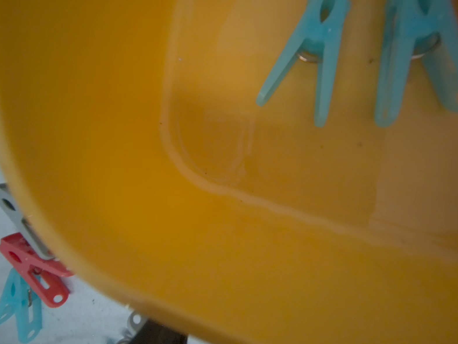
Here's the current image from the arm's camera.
During a right-to-left gripper sweep in the camera's view, is the red clothespin at (14, 248) reached before or after the gripper's present spot? Answer: after
Cropping away the upper part of the picture bit by bit, which of the teal clothespin at (313, 43) or the red clothespin at (14, 248) is the last to remain? Answer: the red clothespin
With pixel rows counted downward from the top edge, which has the larger row number, the teal clothespin at (313, 43) or the red clothespin at (14, 248)? Answer: the red clothespin
Which side of the red clothespin at (14, 248) is its near side to the gripper, left or right, as the camera sees it? Answer: right
If the camera were level and pointing due north, would the teal clothespin at (313, 43) be toward the west or east? Answer: east
Suppose we store range-from-camera for the red clothespin at (14, 248) and the teal clothespin at (313, 43). Which gets the maximum of the two ranges, the teal clothespin at (313, 43) or the red clothespin at (14, 248)? Answer: the red clothespin
